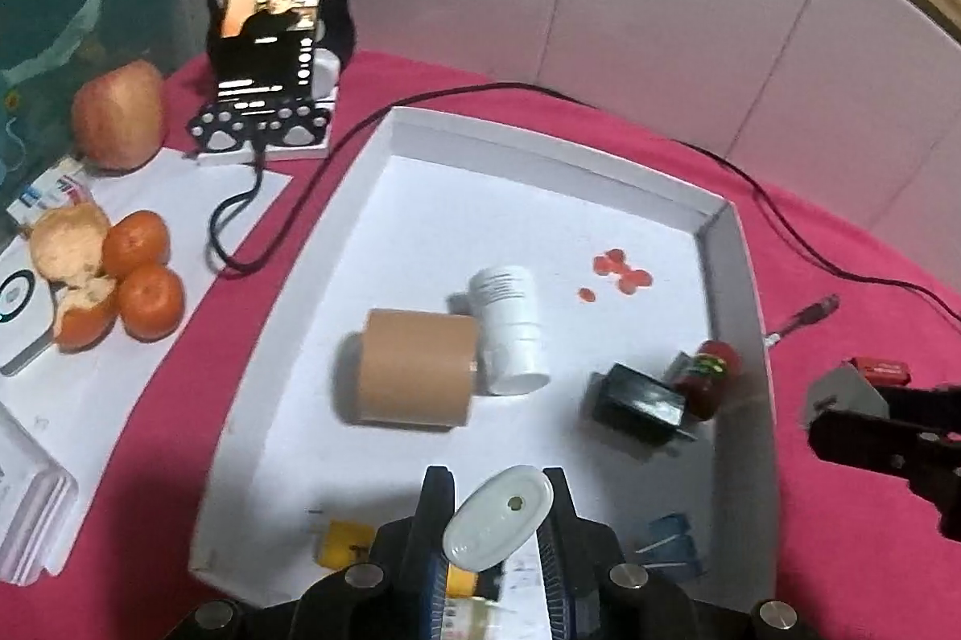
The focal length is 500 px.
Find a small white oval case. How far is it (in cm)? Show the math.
Pixel: (497, 515)
Edge pixels: (451, 565), (543, 473)
Apparent size = √((543 - 451)² + (565 - 473)²) = 130 px
Physical size ≈ 2.6 cm
Distance = focal length · physical size / apparent size = 500 · 2.6 / 130 = 10.0 cm
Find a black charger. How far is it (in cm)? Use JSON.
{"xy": [638, 403], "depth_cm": 24.3}
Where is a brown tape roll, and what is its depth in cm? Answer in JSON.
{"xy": [416, 367], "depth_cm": 20.4}
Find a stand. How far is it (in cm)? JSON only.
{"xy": [340, 12], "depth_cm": 29.7}
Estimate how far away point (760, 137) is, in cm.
38.3
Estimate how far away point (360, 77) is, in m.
0.379
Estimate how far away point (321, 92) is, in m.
0.335
